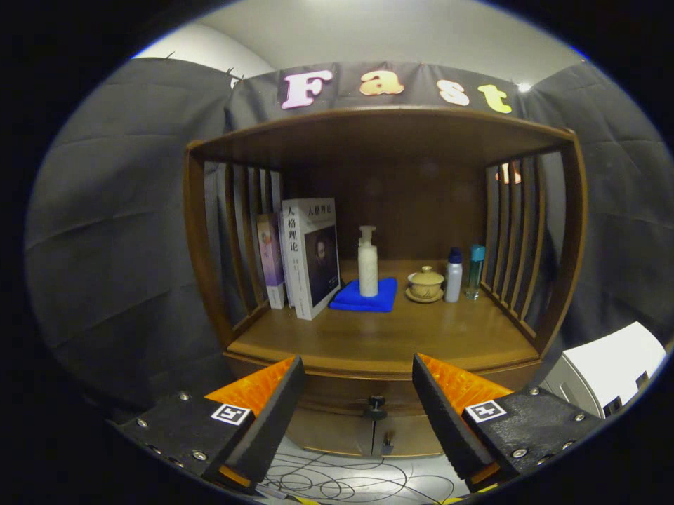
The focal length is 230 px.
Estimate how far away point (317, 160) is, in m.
0.469
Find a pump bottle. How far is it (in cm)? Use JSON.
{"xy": [368, 261], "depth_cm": 50.3}
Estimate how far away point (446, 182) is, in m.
0.519
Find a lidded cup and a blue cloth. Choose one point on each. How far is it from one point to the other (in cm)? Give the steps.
Lidded cup: pixel (425, 284), depth ≈ 46.7 cm
Blue cloth: pixel (379, 303), depth ≈ 46.6 cm
Offset in the image plane ≈ 10.8 cm
Depth offset = 46.7 - 46.6 = 0.1 cm
Distance = sqrt(offset in the image plane^2 + depth offset^2) = sqrt(10.8^2 + 0.1^2) = 10.8 cm
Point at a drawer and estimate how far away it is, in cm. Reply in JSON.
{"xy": [349, 396], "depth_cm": 29.5}
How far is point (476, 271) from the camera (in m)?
0.474
